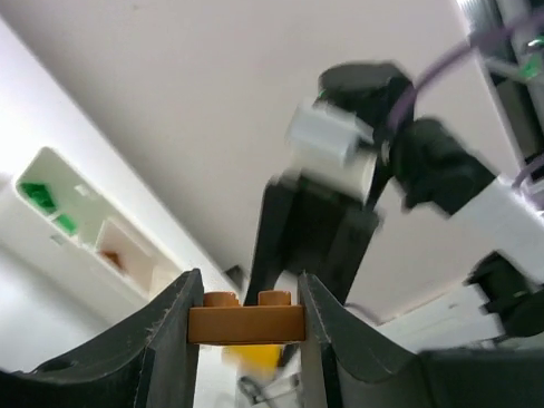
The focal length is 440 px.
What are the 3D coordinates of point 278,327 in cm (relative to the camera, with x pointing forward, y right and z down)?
(12.4, 0.2, 3.6)

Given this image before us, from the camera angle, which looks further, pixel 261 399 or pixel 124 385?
pixel 261 399

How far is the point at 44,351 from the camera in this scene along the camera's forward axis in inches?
14.68

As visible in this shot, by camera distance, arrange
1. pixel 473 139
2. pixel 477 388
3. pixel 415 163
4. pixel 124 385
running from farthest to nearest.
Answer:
pixel 473 139
pixel 415 163
pixel 124 385
pixel 477 388

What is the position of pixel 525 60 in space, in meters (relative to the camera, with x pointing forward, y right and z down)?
(1.528, 0.875, -0.493)

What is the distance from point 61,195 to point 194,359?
1.333 ft

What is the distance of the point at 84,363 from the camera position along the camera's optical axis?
2.85 inches

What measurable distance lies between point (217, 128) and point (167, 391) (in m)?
0.68

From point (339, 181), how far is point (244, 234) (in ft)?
1.80

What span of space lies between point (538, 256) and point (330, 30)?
1.446 ft

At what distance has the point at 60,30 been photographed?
672mm

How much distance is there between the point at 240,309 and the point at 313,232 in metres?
0.20

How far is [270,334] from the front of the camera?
4.86 inches

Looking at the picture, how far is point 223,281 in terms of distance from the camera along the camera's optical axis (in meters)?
0.79

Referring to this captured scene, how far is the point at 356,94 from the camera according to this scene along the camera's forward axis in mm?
326

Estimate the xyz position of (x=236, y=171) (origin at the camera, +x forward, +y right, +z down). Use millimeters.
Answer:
(781, -62, -58)

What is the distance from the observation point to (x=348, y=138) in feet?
0.86

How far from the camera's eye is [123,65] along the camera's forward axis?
0.70 metres

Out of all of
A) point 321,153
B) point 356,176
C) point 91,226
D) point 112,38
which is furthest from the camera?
point 112,38

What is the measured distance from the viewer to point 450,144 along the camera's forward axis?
378 millimetres

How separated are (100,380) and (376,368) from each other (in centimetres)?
4.2

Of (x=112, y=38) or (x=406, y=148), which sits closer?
(x=406, y=148)

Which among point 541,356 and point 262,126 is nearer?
point 541,356
